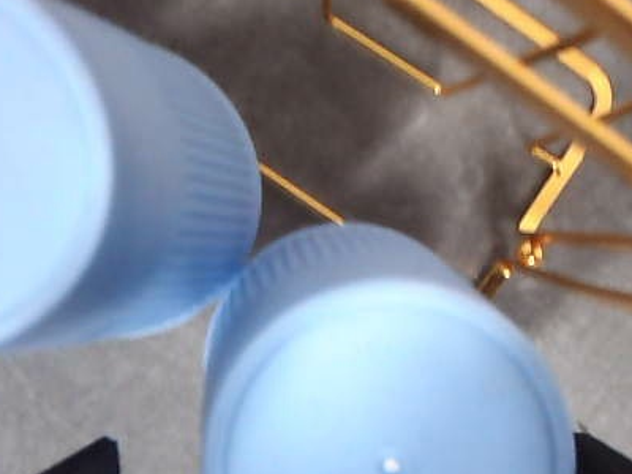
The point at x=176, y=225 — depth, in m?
Approximately 0.132 m.
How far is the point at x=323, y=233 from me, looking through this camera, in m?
I'd estimate 0.142 m.
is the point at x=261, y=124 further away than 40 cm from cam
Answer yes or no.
No
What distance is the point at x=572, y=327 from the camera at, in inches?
Roughly 9.8 in from the viewpoint.
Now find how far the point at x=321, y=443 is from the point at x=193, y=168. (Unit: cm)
It comes to 6.3 cm.
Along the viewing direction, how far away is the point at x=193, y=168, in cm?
About 14.0 cm from the camera.
